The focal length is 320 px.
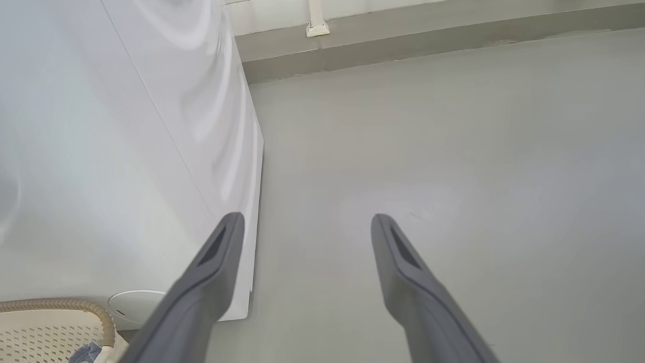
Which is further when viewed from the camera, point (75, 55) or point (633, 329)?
point (633, 329)

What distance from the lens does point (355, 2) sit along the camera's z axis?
38.14 inches

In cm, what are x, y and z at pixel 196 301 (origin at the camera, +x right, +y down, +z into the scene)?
(-2.8, 2.6, 6.9)

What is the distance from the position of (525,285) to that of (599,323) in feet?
0.27

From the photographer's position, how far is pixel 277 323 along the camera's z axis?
1.447 feet

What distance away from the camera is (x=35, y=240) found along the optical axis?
0.27 m

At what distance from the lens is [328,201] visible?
0.59 m

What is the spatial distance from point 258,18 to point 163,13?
0.77 m

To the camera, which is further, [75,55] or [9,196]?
[9,196]

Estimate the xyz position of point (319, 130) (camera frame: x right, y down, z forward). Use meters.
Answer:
(-0.008, -0.115, 0.741)

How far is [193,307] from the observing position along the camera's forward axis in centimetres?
6.7

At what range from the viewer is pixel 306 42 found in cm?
91.5

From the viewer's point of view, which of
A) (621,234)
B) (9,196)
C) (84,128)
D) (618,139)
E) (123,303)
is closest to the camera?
(84,128)

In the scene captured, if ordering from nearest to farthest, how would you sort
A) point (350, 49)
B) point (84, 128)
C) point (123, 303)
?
point (84, 128) → point (123, 303) → point (350, 49)

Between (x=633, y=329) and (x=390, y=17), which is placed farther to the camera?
(x=390, y=17)

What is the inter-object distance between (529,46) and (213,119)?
2.954 feet

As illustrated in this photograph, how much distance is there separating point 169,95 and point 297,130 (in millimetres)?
494

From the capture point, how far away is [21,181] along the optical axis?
8.82 inches

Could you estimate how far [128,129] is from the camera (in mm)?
206

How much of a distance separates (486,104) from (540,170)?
0.22 meters

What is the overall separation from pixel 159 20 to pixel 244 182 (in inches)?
10.85

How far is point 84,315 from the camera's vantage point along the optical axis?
1.127 ft

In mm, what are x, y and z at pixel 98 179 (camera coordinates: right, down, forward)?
(-171, -1, 231)
